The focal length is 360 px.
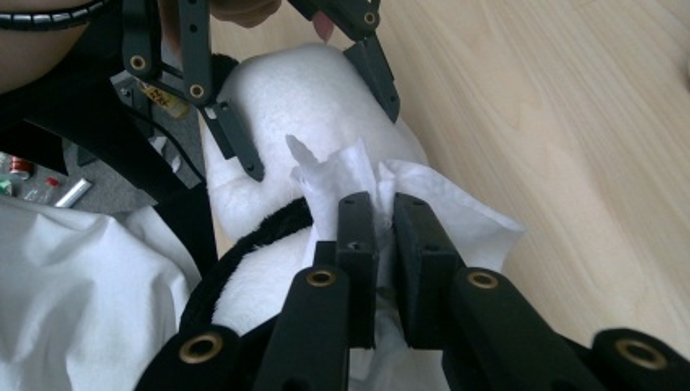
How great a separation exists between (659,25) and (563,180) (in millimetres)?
137

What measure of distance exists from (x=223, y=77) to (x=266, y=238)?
75 millimetres

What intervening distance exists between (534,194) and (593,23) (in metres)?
0.14

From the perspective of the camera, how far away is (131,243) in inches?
13.04

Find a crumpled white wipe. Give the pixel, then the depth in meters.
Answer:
(456,220), 0.109 meters

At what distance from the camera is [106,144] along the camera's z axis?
1.403 feet

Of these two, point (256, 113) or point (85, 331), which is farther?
point (85, 331)

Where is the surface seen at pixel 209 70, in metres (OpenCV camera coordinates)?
(-0.055, -0.051, 0.143)

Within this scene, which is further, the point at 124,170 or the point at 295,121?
the point at 124,170

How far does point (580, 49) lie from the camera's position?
0.835ft

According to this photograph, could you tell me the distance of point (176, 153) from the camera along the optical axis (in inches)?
45.29

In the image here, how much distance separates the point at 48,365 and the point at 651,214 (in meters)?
0.42

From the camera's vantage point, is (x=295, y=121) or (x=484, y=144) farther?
(x=484, y=144)

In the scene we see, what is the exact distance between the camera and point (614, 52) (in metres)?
0.25

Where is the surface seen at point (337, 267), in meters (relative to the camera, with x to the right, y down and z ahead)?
(-0.001, 0.014, 0.070)

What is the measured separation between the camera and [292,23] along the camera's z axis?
1.089ft

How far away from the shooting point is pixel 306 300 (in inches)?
2.44

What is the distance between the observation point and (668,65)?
0.23 m
